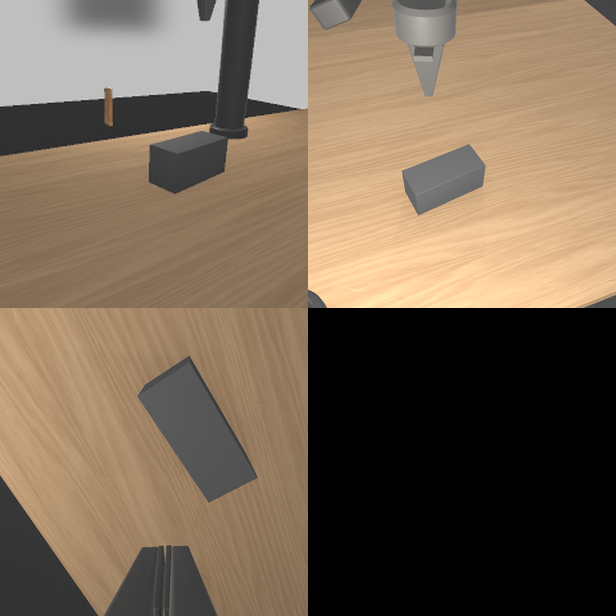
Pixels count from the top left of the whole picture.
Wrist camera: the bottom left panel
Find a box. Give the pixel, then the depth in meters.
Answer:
(197,430), 0.272 meters

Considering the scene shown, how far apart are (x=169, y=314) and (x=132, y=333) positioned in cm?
4.0

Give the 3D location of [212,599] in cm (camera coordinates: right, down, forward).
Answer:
(8.3, 19.7, 43.4)

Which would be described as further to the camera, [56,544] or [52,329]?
[56,544]

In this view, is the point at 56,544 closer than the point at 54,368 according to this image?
No

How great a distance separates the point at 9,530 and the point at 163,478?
3.868 ft

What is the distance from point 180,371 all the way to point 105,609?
1.219 ft

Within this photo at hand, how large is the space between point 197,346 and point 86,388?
123 mm

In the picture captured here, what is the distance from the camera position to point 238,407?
0.320 meters

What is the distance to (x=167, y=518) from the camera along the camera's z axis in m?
0.384

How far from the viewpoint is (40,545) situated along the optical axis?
4.423ft

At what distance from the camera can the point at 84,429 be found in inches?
13.63

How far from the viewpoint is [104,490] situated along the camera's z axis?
376mm

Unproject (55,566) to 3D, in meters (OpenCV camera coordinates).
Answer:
(-0.437, 0.464, 1.390)

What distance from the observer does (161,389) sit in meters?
0.260

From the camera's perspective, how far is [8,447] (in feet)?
1.194

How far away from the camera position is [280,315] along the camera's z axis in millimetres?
281
